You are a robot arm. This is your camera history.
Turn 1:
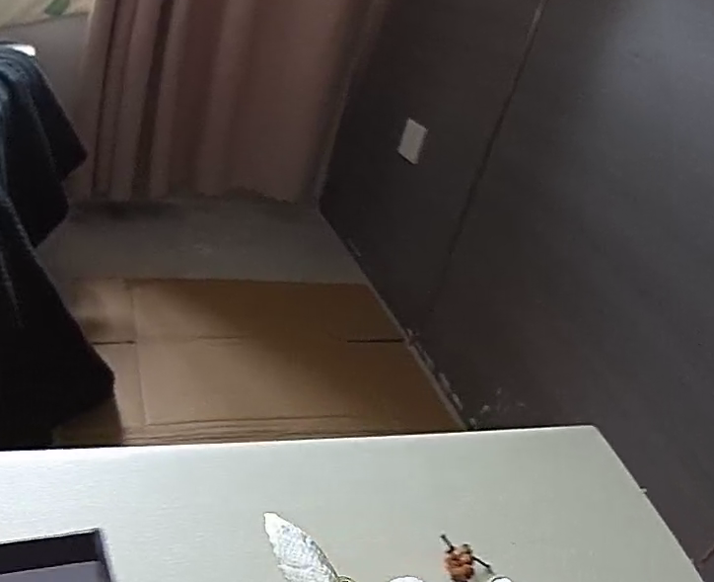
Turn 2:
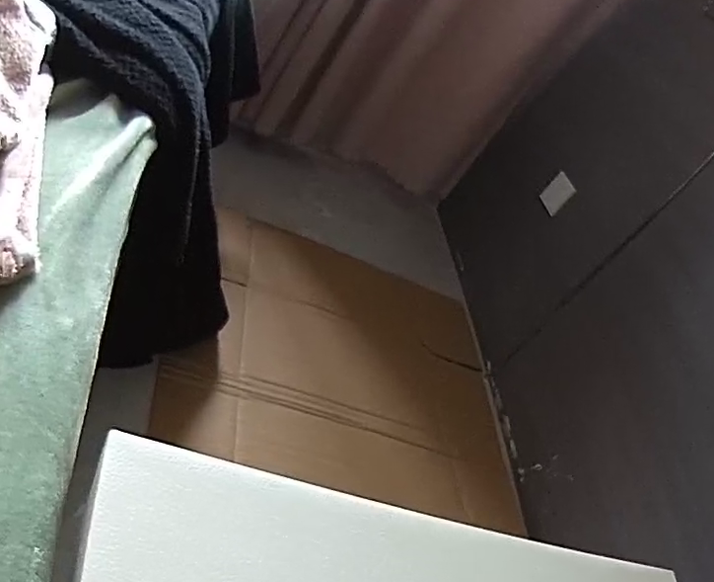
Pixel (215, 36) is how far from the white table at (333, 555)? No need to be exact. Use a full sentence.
The distance of the white table at (333, 555) from pixel (215, 36) is about 0.9 meters.
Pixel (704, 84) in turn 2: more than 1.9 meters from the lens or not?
nope
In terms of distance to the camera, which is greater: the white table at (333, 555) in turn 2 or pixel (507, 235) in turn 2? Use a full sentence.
Seen from the camera, of the white table at (333, 555) in turn 2 and pixel (507, 235) in turn 2 the further one is pixel (507, 235) in turn 2.
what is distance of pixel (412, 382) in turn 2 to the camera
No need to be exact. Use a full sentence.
Seen from the camera, pixel (412, 382) in turn 2 lies at a depth of 1.2 meters.
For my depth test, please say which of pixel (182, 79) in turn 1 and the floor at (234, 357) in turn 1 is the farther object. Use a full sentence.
Comparing pixel (182, 79) in turn 1 with the floor at (234, 357) in turn 1, the object at greater depth is pixel (182, 79) in turn 1.
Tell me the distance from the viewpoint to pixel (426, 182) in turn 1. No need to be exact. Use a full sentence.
From where the picture was taken, pixel (426, 182) in turn 1 is about 1.3 meters away.
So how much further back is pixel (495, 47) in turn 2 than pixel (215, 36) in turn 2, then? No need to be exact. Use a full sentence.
The difference in camera distance, pixel (495, 47) in turn 2 minus pixel (215, 36) in turn 2, is 0.5 meters.
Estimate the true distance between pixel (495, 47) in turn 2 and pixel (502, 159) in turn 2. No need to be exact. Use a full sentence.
Taking depth into account, pixel (495, 47) in turn 2 and pixel (502, 159) in turn 2 are 0.3 meters apart.
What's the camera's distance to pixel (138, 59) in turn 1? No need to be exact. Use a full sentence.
Measured from the camera, pixel (138, 59) in turn 1 is 1.3 meters away.
